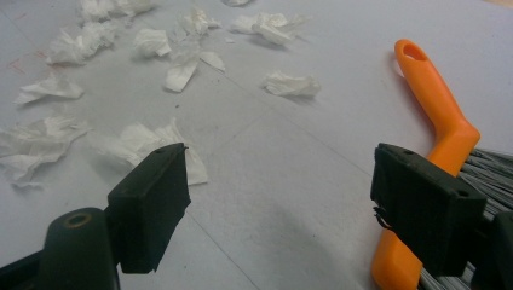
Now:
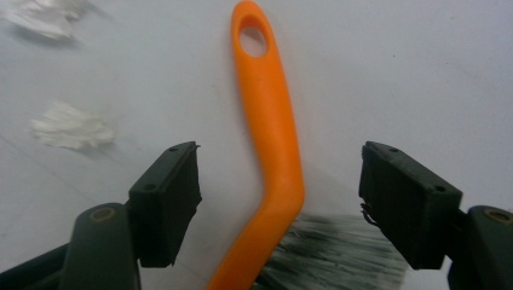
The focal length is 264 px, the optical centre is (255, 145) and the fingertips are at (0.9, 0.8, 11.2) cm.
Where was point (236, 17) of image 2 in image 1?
[400, 45]
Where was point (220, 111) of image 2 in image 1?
[389, 94]
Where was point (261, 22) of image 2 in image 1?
[415, 50]
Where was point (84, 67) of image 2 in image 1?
[293, 60]
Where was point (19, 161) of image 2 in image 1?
[251, 97]
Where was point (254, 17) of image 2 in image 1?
[411, 45]
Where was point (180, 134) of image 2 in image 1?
[362, 102]
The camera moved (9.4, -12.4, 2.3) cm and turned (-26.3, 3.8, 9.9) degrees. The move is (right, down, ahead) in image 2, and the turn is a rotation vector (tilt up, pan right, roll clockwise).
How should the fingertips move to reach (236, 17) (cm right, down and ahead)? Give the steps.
Same point in image 1: (400, 45)
Lens distortion: small
With the camera's turn undone = (400, 45) rotated by (26.3, -3.8, -9.9) degrees = (391, -165)
Disparity in y = -165 - 17 = -182 px
Pixels from centre = -165 - 145 = -310 px
Depth = (focal length · move down - pixels from centre · move ahead) / disparity = (264 · (-12.4) - (-310) · 2.3) / (-182) = (-3273.6 - (-713)) / (-182) = -2560.6 / (-182) = 14.1 cm
Right of the camera = (x - centre x) · depth / focal length = (236 - 255) · 14.1 / 264 = -1.0 cm
Down from the camera = (y - centre y) · depth / focal length = (17 - 145) · 14.1 / 264 = -6.8 cm
From the fingertips = (right, down, depth) - fingertips = (-1.0, -6.8, 14.1) - (0.9, 0.8, 11.2) = (-1.9, -7.6, 2.9) cm
Would the fingertips close on that exact spot? no
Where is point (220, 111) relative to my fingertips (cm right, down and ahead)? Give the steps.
Same point in image 1: (389, 94)
Lens distortion: small
With the camera's turn undone = (389, 94) rotated by (26.3, -3.8, -9.9) degrees = (373, -79)
Disparity in y = -79 - 111 = -190 px
Pixels from centre = -79 - 145 = -224 px
Depth = (focal length · move down - pixels from centre · move ahead) / disparity = (264 · (-12.4) - (-224) · 2.3) / (-190) = (-3273.6 - (-515.2)) / (-190) = -2758.4 / (-190) = 14.5 cm
Right of the camera = (x - centre x) · depth / focal length = (220 - 255) · 14.5 / 264 = -1.9 cm
Down from the camera = (y - centre y) · depth / focal length = (111 - 145) · 14.5 / 264 = -1.9 cm
From the fingertips = (right, down, depth) - fingertips = (-1.9, -1.9, 14.5) - (0.9, 0.8, 11.2) = (-2.8, -2.7, 3.3) cm
Would the fingertips close on that exact spot? no
